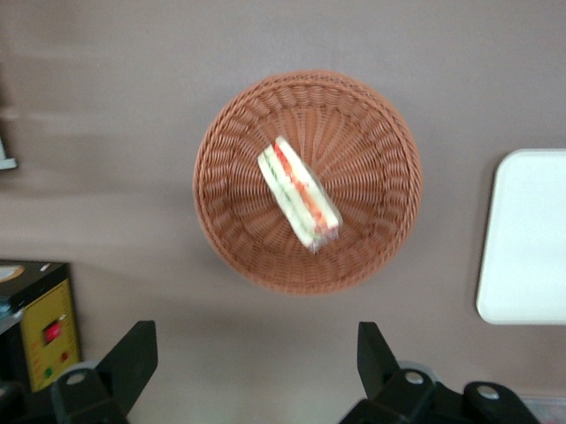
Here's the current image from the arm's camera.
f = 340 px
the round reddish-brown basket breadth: 0.29 metres
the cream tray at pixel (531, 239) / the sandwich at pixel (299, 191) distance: 0.37 metres
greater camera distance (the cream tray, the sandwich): the cream tray
